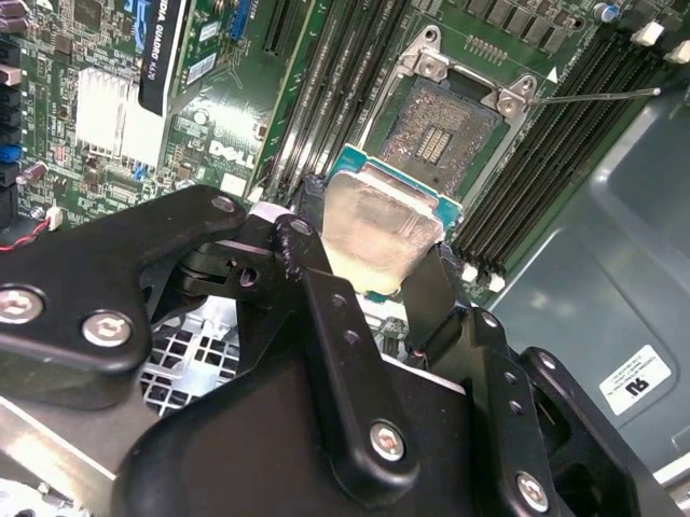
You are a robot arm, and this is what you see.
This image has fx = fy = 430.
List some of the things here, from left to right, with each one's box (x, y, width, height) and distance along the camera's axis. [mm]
- green computer motherboard: [3, 0, 685, 302]; 217 mm
- black RAM slot: [264, 0, 36, 56]; 201 mm
- metal CPU socket: [378, 79, 124, 115]; 228 mm
- black RAM slot: [454, 27, 209, 243]; 233 mm

